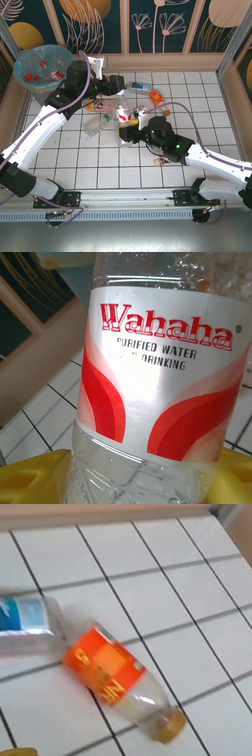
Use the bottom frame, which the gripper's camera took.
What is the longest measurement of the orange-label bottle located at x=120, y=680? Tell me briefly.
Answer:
around 152 millimetres
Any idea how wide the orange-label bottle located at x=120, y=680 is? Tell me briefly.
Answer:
About 60 millimetres, judging by the image.
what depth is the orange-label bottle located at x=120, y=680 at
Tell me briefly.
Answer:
465 millimetres.
